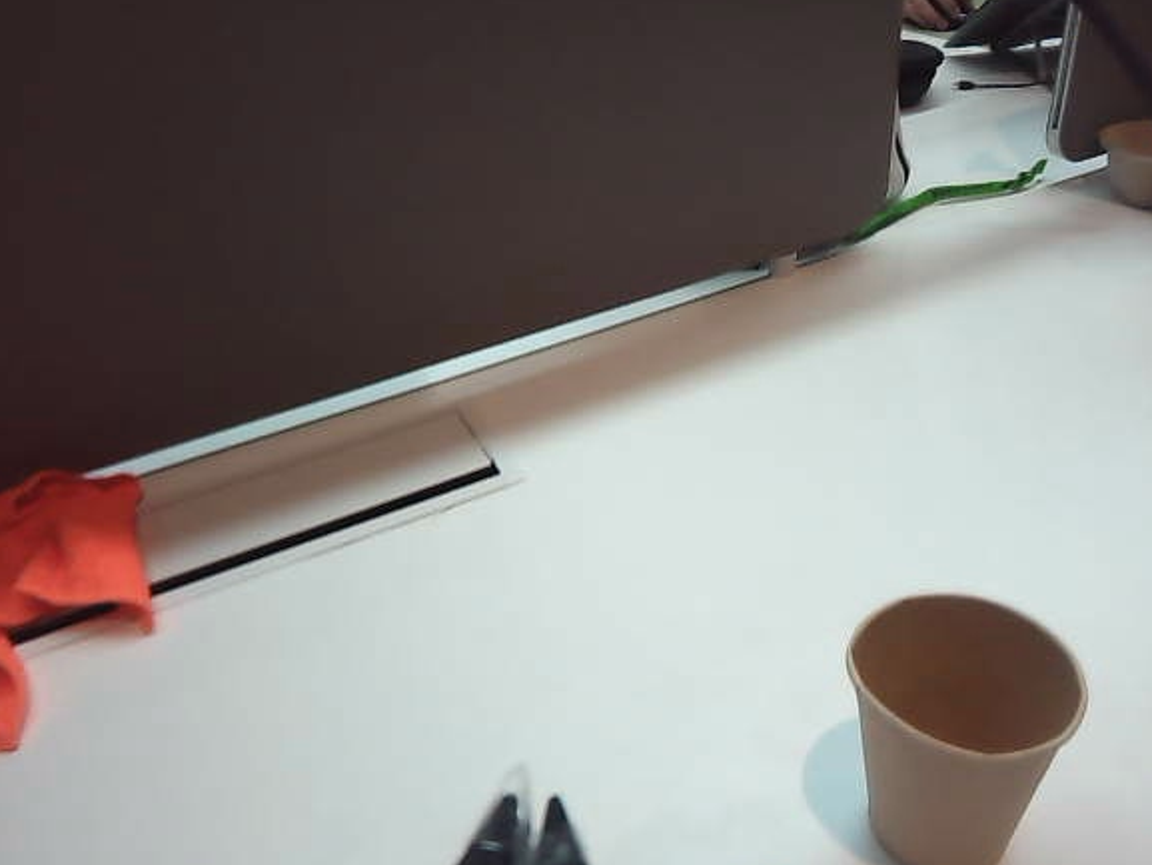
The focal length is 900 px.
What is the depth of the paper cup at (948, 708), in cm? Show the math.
Actual span: about 10.2 cm
Endpoints: (875, 834), (1007, 610)
Span in pixels = sqrt((1007 - 875)^2 + (834 - 610)^2) = 260 px
Depth = focal length * actual span / span in pixels = 900 * 10.2 / 260 = 35.3 cm
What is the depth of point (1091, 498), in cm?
51.5
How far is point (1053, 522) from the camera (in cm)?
50.3
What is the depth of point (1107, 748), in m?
0.387
